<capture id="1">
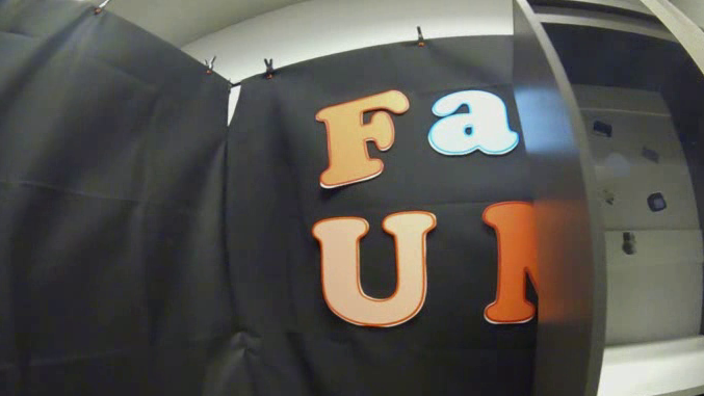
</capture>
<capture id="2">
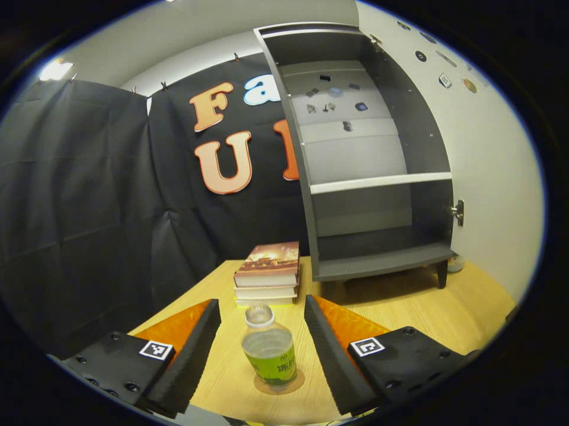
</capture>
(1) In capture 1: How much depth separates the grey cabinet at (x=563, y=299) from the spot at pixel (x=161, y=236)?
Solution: 31.9cm
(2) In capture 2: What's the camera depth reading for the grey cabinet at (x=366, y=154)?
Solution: 58.7cm
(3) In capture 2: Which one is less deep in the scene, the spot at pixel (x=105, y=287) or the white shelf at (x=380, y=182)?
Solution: the white shelf at (x=380, y=182)
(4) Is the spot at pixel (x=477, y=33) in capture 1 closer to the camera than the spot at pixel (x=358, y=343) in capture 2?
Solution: no
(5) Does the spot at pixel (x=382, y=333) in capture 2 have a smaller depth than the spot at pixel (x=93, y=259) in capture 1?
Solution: yes
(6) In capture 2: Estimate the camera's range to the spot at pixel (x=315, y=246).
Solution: 39.0cm
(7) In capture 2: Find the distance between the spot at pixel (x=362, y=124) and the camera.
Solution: 56.7cm
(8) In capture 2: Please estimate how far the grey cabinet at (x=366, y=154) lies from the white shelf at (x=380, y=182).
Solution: 31.5cm
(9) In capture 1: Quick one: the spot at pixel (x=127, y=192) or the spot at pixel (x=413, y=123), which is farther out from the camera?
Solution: the spot at pixel (x=413, y=123)
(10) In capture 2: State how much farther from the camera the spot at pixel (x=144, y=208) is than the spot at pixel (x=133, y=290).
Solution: 17.6cm
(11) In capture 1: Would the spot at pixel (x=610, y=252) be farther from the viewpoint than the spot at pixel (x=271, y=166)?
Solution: no
